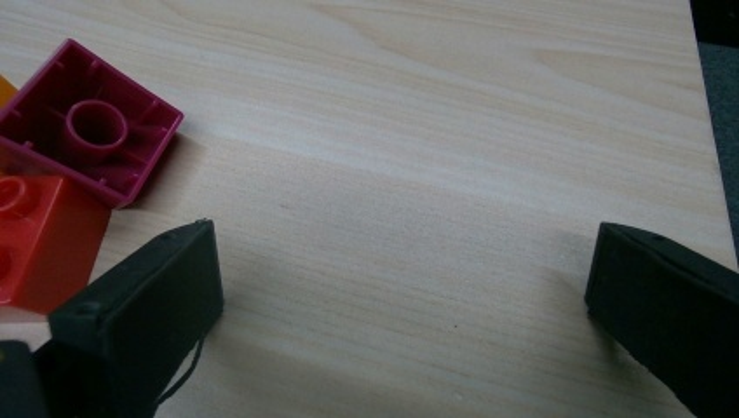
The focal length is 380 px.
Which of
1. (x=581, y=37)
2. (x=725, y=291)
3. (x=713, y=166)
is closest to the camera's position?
(x=725, y=291)

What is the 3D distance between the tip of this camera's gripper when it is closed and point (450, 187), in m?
0.02

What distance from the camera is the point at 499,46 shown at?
140 mm

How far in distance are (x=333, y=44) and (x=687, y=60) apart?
129 millimetres

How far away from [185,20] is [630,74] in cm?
16.8

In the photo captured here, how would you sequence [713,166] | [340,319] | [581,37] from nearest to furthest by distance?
[340,319], [713,166], [581,37]

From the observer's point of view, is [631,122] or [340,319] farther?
[631,122]

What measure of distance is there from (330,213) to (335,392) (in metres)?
0.05

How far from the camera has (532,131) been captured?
12.2cm

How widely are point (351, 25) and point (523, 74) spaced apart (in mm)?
67

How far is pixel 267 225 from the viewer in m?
0.11

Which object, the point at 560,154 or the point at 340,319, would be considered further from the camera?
the point at 560,154

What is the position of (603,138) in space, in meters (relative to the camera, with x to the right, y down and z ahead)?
(0.076, -0.023, 0.121)

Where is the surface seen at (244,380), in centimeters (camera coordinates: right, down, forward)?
(-2.9, 4.1, 8.9)

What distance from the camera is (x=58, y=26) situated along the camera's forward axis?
147 mm

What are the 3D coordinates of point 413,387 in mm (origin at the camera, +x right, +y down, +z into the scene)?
(11, 42, 89)

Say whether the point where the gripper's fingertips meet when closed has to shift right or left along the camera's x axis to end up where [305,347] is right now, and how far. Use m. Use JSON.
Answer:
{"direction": "left", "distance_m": 0.024}

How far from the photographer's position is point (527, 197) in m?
0.11

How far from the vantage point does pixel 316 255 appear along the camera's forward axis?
0.10 metres

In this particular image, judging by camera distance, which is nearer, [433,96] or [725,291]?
[725,291]

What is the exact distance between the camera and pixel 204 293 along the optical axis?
77 millimetres

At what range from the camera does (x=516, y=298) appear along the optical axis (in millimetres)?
98

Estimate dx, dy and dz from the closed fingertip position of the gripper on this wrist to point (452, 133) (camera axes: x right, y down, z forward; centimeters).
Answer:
(1.8, -3.1, 1.0)

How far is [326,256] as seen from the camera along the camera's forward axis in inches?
4.07

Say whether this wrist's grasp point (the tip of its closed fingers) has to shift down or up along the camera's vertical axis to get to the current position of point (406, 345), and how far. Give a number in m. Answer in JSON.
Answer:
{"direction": "down", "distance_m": 0.027}

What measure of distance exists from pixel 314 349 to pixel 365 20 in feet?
0.40
